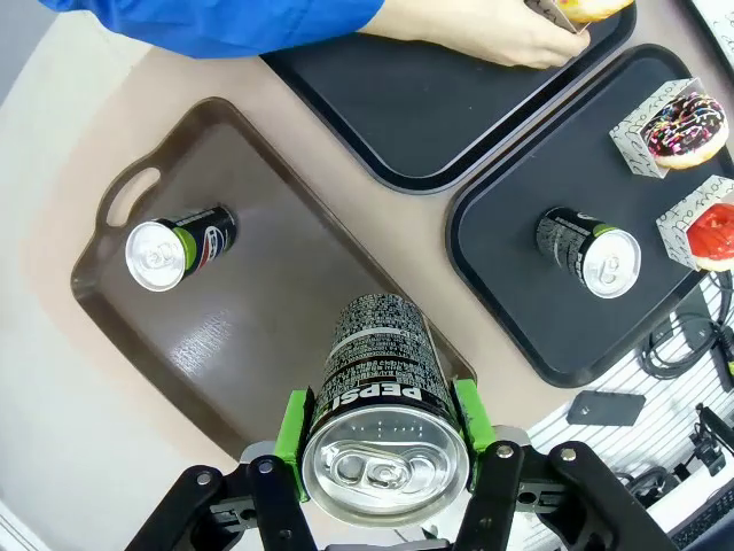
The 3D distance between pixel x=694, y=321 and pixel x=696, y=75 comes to 422 millimeters.
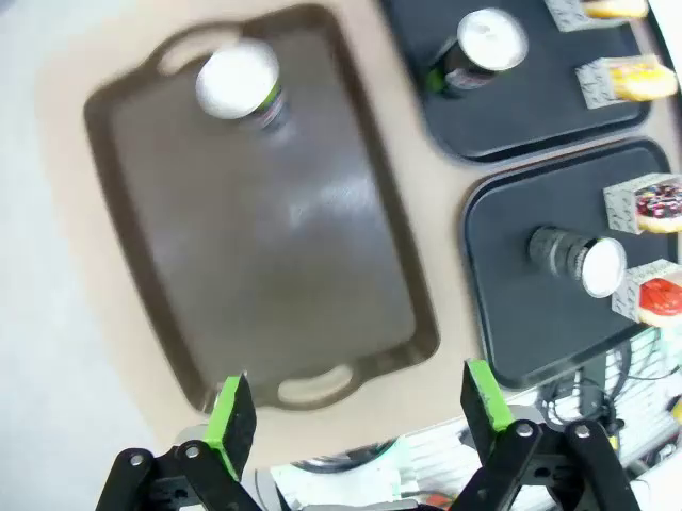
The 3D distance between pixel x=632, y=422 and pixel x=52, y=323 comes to 1111 millimeters.
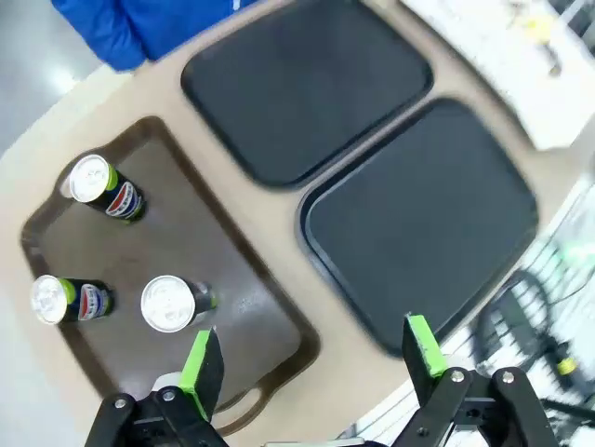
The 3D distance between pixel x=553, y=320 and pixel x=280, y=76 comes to 729 millimeters.
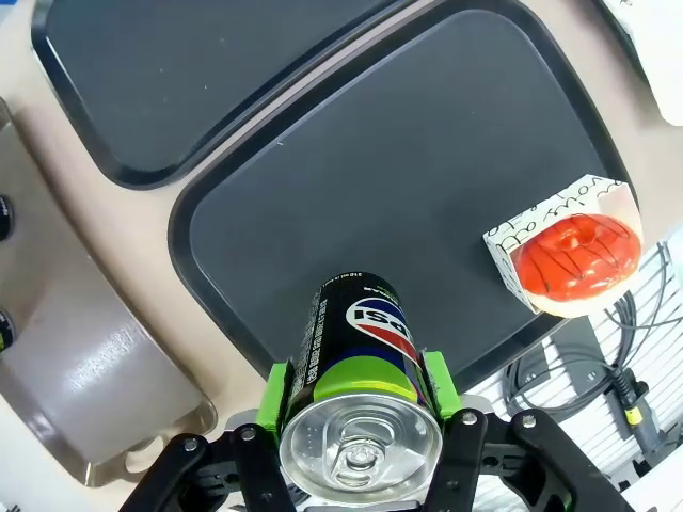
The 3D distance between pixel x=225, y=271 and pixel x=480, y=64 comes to 247 millimeters.
